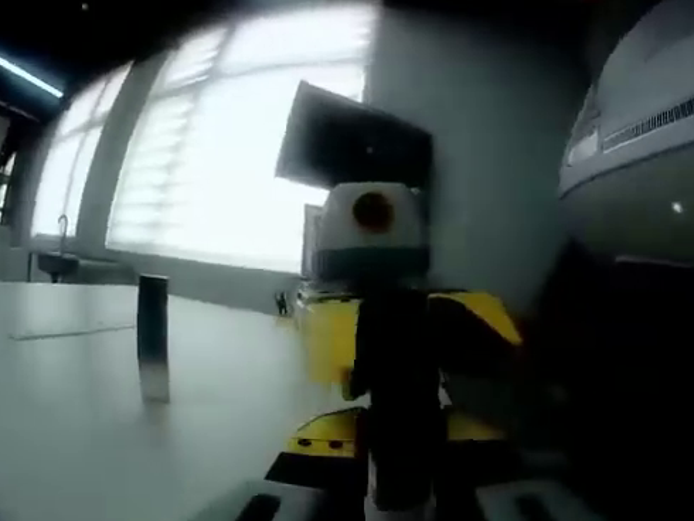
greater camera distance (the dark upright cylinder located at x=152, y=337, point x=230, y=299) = point x=230, y=299
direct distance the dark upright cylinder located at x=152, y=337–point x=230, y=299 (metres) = 1.26
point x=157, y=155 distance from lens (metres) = 1.64
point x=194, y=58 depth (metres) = 1.72
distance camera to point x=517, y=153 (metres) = 1.13
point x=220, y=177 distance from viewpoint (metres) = 1.50
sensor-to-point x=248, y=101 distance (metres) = 1.54
